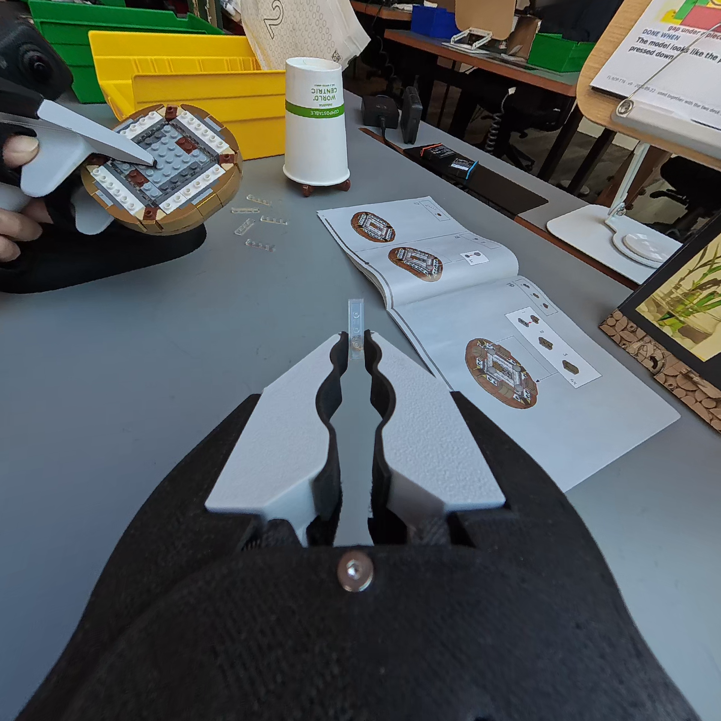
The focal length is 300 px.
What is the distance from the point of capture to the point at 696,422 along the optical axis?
25.1 centimetres

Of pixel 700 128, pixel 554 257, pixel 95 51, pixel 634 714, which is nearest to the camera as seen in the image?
pixel 634 714

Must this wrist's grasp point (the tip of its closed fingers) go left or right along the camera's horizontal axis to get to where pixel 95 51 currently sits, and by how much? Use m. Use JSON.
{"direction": "left", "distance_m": 0.369}

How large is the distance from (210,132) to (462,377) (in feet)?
0.860

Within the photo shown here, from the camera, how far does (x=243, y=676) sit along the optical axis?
4.0 cm

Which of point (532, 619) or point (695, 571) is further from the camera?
point (695, 571)

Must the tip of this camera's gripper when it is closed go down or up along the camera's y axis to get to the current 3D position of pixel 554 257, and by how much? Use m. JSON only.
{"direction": "up", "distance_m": 0.117}

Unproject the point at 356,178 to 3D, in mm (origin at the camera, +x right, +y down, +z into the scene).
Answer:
(-6, -278, 461)

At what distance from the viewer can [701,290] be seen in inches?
9.28

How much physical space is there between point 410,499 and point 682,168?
233.8cm

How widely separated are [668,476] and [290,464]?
287 mm

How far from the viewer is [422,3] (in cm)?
197.1

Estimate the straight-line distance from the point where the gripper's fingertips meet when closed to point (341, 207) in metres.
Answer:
0.318

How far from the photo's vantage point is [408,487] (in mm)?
68

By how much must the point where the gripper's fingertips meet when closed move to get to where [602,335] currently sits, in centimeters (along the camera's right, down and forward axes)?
(24.4, -1.2, 15.1)

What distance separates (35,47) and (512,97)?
1.856 m

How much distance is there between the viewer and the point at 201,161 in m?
0.206

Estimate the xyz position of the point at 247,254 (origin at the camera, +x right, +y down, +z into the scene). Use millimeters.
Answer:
(-120, -113, 323)

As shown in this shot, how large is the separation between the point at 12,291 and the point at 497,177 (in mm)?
647

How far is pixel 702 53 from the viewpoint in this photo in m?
0.272

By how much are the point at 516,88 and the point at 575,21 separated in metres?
0.555

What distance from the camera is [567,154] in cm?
295.7

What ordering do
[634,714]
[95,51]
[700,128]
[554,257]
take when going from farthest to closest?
[95,51]
[554,257]
[700,128]
[634,714]

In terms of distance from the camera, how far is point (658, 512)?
202mm

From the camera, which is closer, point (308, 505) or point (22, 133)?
point (308, 505)

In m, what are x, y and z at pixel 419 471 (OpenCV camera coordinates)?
(0.014, 0.026, 0.071)

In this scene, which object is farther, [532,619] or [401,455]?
[401,455]
